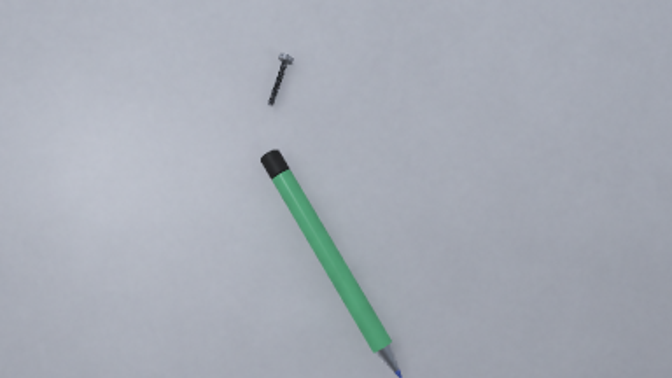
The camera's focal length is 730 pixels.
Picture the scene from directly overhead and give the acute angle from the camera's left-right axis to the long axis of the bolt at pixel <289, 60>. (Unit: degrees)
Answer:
Approximately 73°.
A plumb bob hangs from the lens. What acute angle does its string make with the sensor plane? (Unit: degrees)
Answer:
Approximately 81°.
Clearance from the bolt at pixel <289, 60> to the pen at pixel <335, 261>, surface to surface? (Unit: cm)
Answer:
Approximately 2.1 centimetres.
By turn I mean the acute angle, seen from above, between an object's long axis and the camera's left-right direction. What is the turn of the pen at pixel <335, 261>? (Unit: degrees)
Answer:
Approximately 59°.
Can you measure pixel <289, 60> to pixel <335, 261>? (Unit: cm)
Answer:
Approximately 9.6 centimetres.
